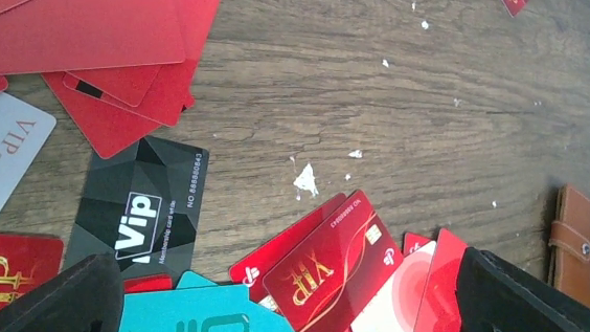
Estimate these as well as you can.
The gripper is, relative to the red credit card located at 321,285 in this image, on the left.
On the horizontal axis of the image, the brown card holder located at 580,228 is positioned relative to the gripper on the right.
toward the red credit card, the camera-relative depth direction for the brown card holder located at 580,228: closer
